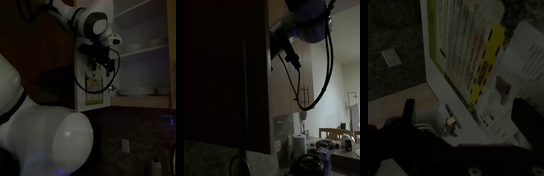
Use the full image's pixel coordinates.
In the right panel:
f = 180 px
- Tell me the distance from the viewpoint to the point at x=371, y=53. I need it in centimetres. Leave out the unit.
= 84.3
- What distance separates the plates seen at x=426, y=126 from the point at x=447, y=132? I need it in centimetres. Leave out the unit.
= 6.5
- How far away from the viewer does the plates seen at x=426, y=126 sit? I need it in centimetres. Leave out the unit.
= 48.0
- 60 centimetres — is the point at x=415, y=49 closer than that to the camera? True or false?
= false
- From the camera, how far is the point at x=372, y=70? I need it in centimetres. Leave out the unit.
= 79.0
